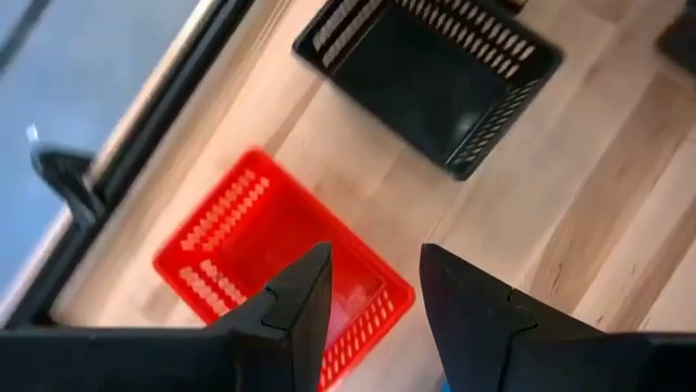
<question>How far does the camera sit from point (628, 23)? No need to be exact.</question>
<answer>0.29 m.</answer>
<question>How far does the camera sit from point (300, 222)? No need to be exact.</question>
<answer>0.30 m.</answer>
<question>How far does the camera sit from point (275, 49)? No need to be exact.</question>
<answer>0.31 m.</answer>
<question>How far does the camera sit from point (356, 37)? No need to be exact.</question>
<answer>0.30 m.</answer>
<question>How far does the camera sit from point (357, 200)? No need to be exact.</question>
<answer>0.30 m.</answer>
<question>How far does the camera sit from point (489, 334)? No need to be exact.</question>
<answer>0.07 m.</answer>
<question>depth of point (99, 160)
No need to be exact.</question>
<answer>0.31 m.</answer>
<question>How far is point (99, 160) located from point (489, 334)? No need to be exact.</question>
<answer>0.36 m.</answer>
